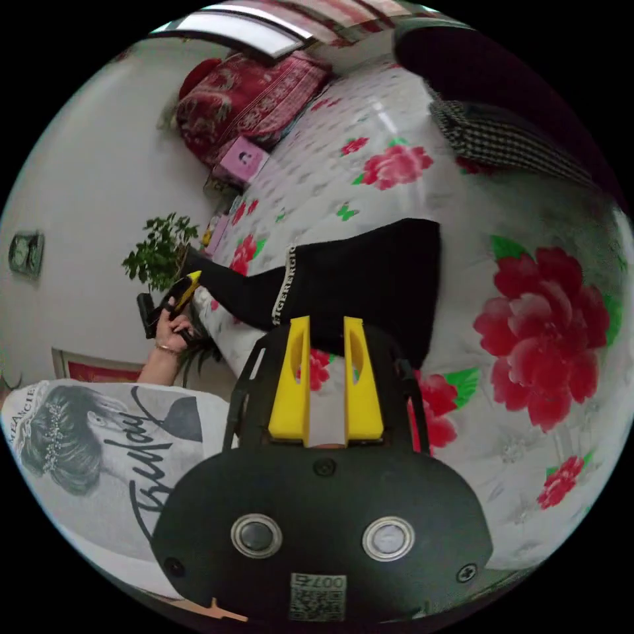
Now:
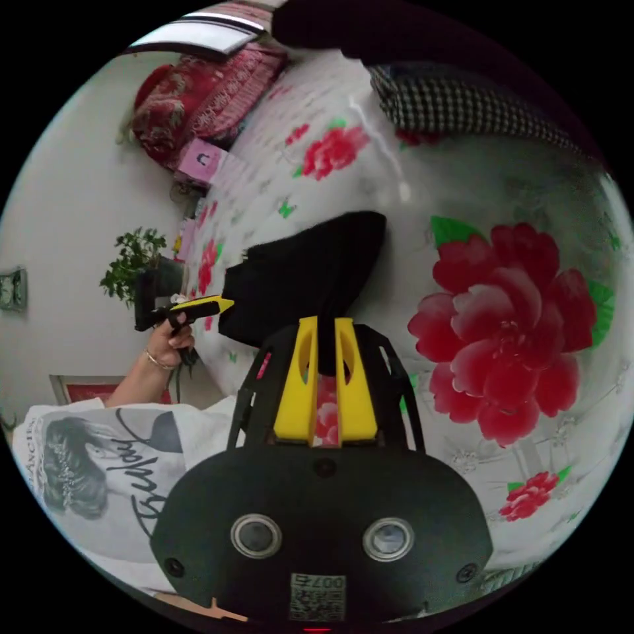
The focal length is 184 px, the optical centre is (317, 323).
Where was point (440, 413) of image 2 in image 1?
[497, 402]
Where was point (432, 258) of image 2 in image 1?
[493, 269]
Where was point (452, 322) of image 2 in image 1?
[509, 322]
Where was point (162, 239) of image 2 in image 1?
[194, 229]
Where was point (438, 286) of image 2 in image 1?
[498, 292]
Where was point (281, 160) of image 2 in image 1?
[336, 167]
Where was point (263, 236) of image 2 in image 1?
[316, 236]
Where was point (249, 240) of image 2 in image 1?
[300, 238]
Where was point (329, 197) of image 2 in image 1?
[395, 206]
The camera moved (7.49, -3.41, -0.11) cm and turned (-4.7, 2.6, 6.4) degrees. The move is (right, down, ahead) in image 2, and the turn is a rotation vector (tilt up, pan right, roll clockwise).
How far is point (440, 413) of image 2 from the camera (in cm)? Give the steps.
Match in image 1: (497, 402)
Lens distortion: too large to triangulate
Estimated depth ≈ 14.3 cm
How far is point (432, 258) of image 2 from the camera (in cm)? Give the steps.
Match in image 1: (493, 269)
Lens distortion: too large to triangulate
Estimated depth ≈ 15.5 cm
